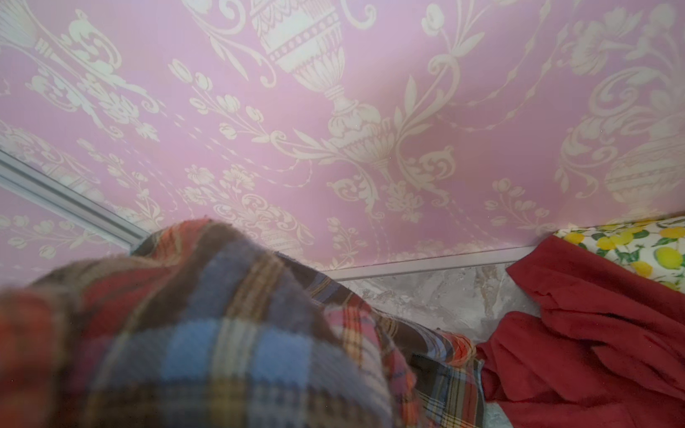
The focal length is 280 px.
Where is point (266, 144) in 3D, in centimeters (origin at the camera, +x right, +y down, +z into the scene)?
(-9.8, -8.4, 37.7)

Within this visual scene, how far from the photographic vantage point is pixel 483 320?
394 millimetres

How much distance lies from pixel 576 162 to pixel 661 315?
156 mm

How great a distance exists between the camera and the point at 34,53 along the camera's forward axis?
0.343m

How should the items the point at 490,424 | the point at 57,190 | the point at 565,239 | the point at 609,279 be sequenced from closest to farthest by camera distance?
1. the point at 609,279
2. the point at 490,424
3. the point at 565,239
4. the point at 57,190

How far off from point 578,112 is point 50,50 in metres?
0.556

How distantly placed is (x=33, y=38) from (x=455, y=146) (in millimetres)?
472

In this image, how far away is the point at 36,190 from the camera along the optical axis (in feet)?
1.801

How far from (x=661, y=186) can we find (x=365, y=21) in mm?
371

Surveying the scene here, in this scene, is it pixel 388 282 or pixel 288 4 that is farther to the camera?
pixel 388 282

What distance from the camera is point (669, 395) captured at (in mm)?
204

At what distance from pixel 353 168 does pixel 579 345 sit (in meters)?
0.309

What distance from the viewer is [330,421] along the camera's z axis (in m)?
0.054

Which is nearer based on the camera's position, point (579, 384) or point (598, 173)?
point (579, 384)

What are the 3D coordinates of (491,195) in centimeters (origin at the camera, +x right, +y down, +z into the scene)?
(20.0, -2.3, 36.3)

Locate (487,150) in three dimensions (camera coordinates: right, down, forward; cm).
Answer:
(16.5, -6.8, 31.0)

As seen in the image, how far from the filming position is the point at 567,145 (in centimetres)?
28.4

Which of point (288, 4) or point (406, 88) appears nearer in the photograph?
point (288, 4)

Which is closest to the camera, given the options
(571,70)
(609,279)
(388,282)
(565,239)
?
(571,70)

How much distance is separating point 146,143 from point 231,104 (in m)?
0.178

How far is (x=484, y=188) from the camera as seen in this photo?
1.165 feet

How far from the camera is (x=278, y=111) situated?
33.2cm

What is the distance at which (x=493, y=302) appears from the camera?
1.313 feet
